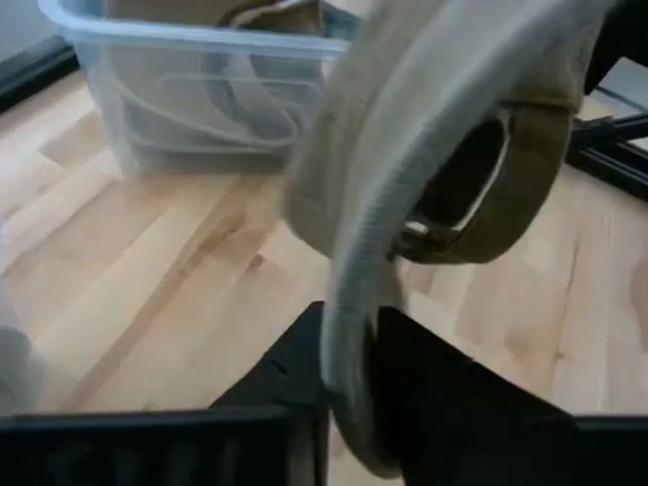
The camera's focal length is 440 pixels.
Prompt: What's the distance from my viewpoint to the spot at pixel x=205, y=393?
Options: 29 centimeters | 171 centimeters | 95 centimeters | 53 centimeters
Response: 29 centimeters

Prompt: does the spot at pixel x=111, y=278 sit closer to the lens than the spot at pixel x=452, y=308 does
Options: No | Yes
Response: Yes

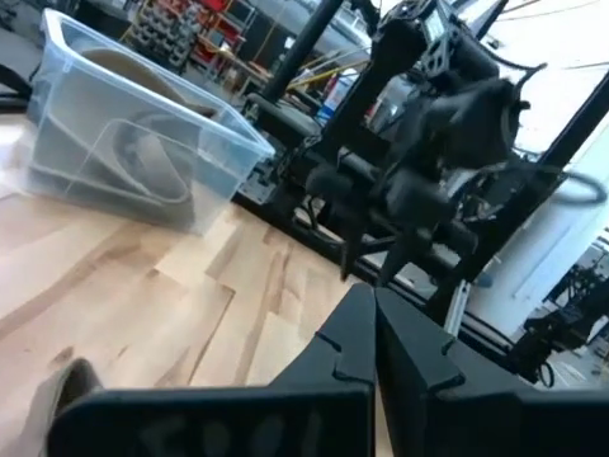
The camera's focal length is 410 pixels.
Prompt: What's the distance from my viewpoint to the spot at pixel x=443, y=179?
Options: 39 centimeters | 8 centimeters | 4 centimeters | 18 centimeters
Response: 39 centimeters

Prompt: does the spot at pixel x=303, y=331 sit closer to the lens than the spot at pixel x=397, y=315 does
Options: No | Yes
Response: No

